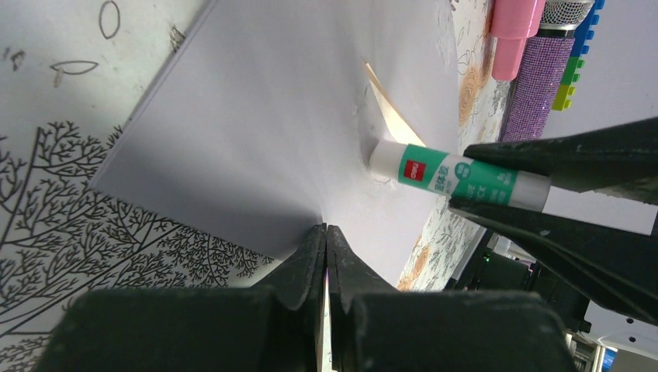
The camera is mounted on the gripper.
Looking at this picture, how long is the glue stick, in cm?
about 7.6 cm

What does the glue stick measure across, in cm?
about 1.7 cm

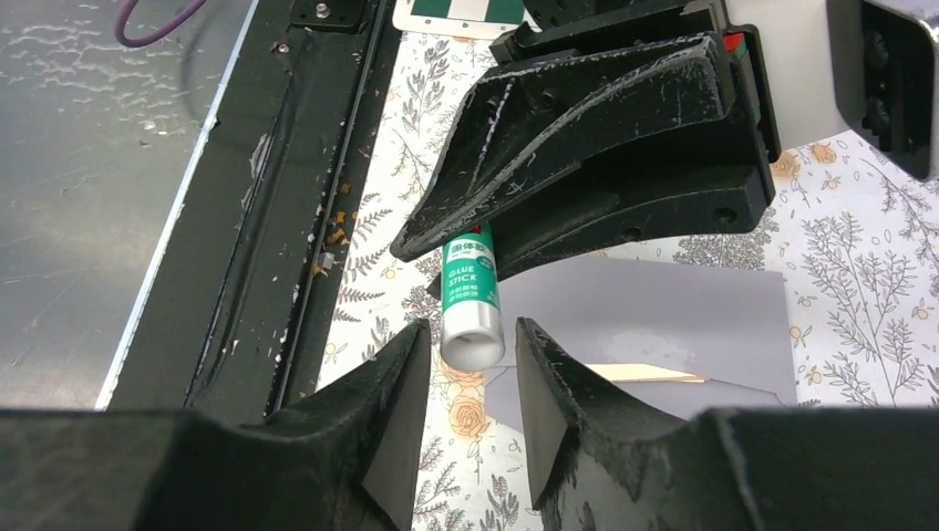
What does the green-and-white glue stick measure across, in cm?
about 1.7 cm

